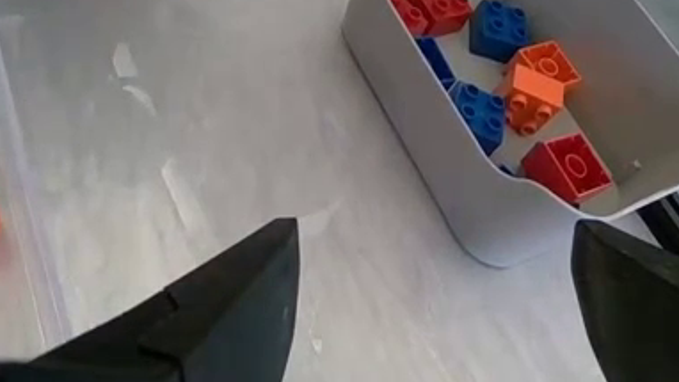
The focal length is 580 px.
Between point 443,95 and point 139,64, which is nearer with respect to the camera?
point 443,95

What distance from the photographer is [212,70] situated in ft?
1.00

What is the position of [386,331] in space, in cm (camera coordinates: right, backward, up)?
(2.2, -26.7, -6.3)

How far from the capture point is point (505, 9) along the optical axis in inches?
14.11

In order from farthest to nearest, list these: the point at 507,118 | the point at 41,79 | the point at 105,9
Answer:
the point at 507,118 > the point at 105,9 > the point at 41,79

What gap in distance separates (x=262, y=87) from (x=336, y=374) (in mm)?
150

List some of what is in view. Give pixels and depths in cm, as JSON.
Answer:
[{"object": "white bin", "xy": [646, 98], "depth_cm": 31.5}]

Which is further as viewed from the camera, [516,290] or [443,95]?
[516,290]

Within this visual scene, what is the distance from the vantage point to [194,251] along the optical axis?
25.9 cm

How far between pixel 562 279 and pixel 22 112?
0.911ft

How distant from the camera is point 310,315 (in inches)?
10.26

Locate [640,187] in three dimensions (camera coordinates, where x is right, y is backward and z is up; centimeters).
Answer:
(17.0, -31.5, 0.2)

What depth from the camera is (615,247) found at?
8.8 cm

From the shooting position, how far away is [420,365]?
0.867 ft

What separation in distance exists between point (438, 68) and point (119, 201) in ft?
0.59

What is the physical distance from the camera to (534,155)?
0.932 ft

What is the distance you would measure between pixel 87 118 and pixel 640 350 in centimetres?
25.5

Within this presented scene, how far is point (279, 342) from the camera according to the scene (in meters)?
0.09
